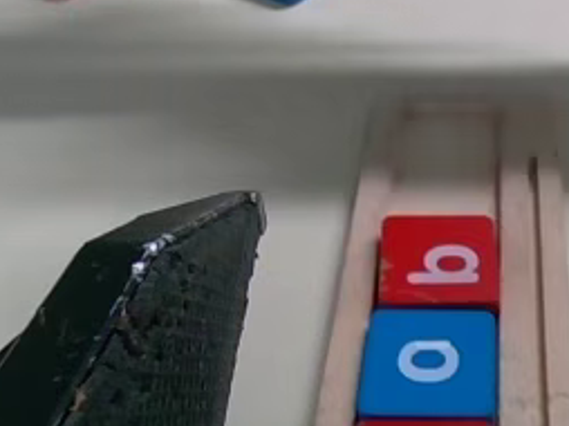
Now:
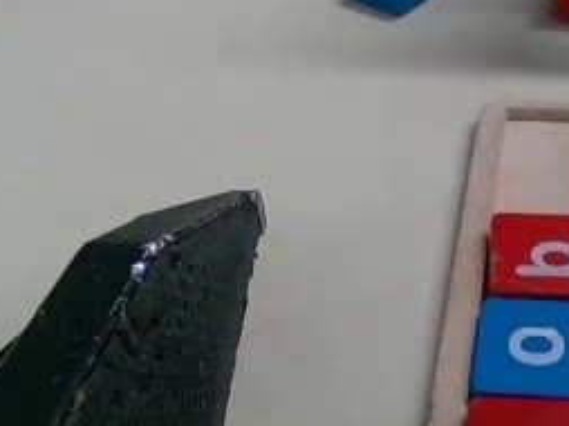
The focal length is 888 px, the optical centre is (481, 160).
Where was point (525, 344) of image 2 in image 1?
[416, 359]
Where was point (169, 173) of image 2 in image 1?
[31, 183]
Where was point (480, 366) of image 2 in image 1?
[367, 386]
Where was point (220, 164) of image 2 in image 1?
[89, 171]
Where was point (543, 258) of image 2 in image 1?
[437, 264]
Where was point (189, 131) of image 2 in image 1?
[56, 135]
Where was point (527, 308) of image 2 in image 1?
[419, 319]
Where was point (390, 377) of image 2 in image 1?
[271, 401]
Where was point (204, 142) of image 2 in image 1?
[73, 147]
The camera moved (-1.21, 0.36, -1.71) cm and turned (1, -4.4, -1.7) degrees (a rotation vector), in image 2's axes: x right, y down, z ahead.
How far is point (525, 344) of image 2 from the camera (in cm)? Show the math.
Match in image 1: (416, 359)
Lens distortion: small
Corrected for the turn = (416, 359) rotated by (-1, 4.4, 1.7) degrees = (478, 374)
Parallax in x = 478 - 525 = -47 px
Pixels from centre = 478 - 481 = -3 px
Depth = (focal length * move right - pixels from centre * move ahead) / parallax = (888 * (-1.21) - (-3) * (-1.71)) / (-47) = (-1074.48 - 5.13) / (-47) = -1079.61 / (-47) = 23.0 cm
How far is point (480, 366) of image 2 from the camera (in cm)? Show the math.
Match in image 1: (367, 386)
Lens distortion: small
Corrected for the turn = (367, 386) rotated by (-1, 4.4, 1.7) degrees = (429, 398)
Parallax in x = 429 - 480 = -51 px
Pixels from centre = 429 - 481 = -52 px
Depth = (focal length * move right - pixels from centre * move ahead) / parallax = (888 * (-1.21) - (-52) * (-1.71)) / (-51) = (-1074.48 - 88.92) / (-51) = -1163.4 / (-51) = 22.8 cm
